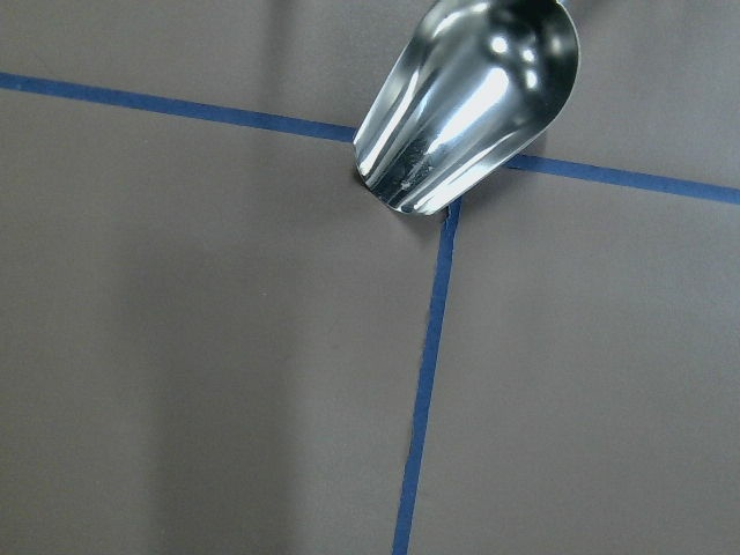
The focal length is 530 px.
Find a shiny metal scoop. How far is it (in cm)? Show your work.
Location: (481, 78)
Edge pixels: (399, 59), (533, 139)
Apparent size = sqrt((533 - 399)**2 + (139 - 59)**2) = 156 px
Actual size ~ 9.4 cm
Depth = focal length * actual size / apparent size = 530 * 9.4 / 156 = 31.9 cm
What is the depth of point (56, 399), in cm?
35.1
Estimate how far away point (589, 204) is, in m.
0.36
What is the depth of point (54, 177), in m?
0.35
